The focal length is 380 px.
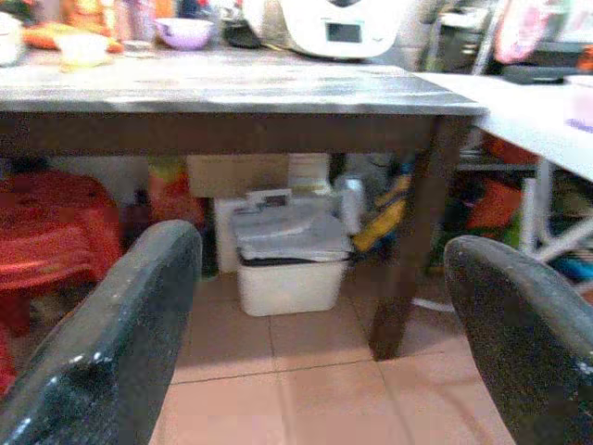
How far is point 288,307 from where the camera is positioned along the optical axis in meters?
1.10

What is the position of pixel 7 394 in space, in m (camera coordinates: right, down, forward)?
(-0.042, 0.025, 0.053)

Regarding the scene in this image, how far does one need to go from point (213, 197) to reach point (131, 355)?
3.554ft

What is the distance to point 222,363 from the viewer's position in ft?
3.16

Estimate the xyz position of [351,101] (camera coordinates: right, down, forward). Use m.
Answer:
(0.079, -0.187, 0.587)

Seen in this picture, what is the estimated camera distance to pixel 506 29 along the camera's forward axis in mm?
852

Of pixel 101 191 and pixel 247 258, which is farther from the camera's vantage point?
pixel 247 258

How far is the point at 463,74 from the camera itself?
0.99 meters

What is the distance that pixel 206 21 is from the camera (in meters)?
0.94

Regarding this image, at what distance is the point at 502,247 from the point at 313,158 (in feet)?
3.56

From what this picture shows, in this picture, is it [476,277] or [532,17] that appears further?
[532,17]

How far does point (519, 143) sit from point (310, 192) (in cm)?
67.7

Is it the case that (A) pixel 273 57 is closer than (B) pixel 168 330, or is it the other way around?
(B) pixel 168 330

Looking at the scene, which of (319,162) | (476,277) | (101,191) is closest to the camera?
(476,277)

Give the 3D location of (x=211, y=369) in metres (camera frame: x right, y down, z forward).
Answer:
(-0.226, 0.374, 0.948)

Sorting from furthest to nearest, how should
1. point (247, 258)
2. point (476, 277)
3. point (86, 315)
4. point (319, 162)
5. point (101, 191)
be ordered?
point (319, 162) → point (247, 258) → point (101, 191) → point (476, 277) → point (86, 315)

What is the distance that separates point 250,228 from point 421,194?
1.551 feet

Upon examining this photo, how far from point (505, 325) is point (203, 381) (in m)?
0.97

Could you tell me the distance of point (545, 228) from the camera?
2.707 feet

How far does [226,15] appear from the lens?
1.01 meters

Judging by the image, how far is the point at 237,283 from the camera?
1.22 meters

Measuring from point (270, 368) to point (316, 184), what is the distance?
0.57 m

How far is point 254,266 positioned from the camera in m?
0.98
